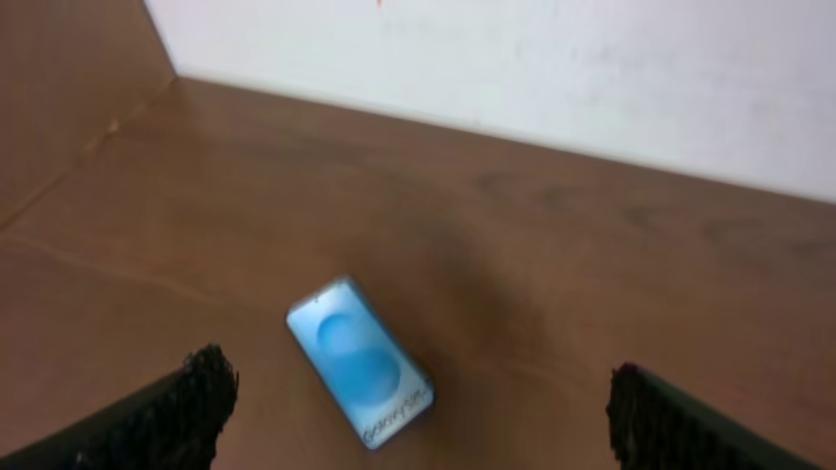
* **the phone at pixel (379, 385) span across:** 7 centimeters
